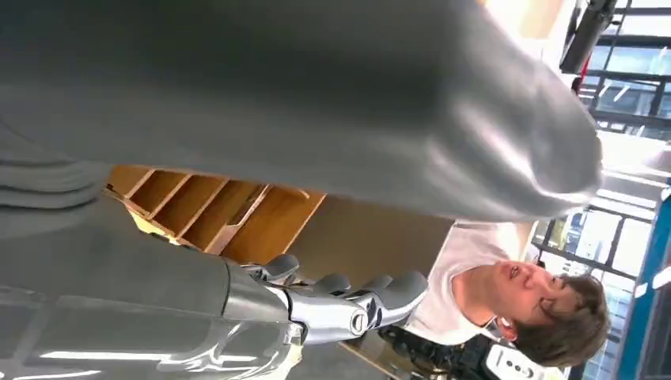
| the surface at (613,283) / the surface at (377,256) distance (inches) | 203.8 |
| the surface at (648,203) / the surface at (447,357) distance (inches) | 162.0 |
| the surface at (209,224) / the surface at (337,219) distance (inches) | 9.9 |
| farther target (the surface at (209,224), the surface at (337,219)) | surface at (337,219) |
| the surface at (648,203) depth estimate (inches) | 166.1 |
